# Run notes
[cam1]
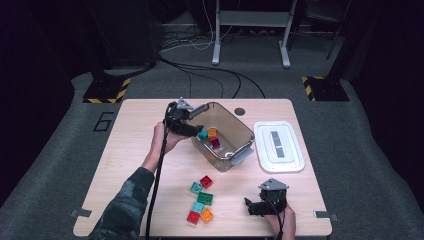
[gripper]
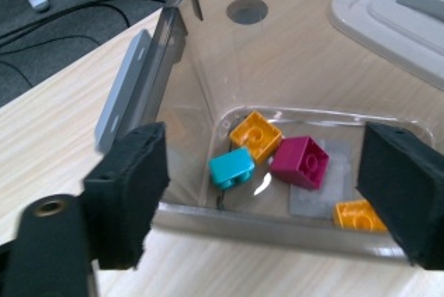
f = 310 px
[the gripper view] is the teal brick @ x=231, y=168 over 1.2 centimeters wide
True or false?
True

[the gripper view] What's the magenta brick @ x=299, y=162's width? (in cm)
About 4.4 centimeters

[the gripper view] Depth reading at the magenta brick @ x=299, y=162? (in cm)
About 23.4 centimeters

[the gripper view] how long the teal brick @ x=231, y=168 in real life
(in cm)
About 3.6 centimeters

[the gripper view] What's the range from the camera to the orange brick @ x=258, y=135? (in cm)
About 25.9 centimeters

